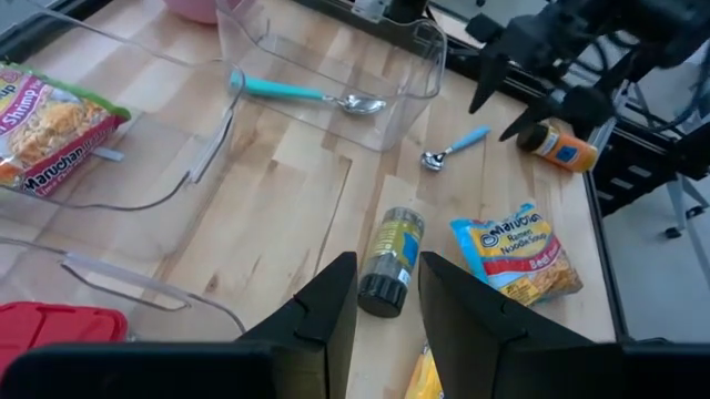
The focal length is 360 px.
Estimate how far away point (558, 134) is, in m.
0.536
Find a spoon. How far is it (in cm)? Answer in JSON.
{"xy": [356, 104], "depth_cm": 49.5}
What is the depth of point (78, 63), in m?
0.392
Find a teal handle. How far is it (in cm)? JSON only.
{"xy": [260, 88], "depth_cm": 44.0}
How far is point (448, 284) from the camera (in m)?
0.081
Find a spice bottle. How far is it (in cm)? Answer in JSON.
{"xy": [568, 151], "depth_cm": 54.0}
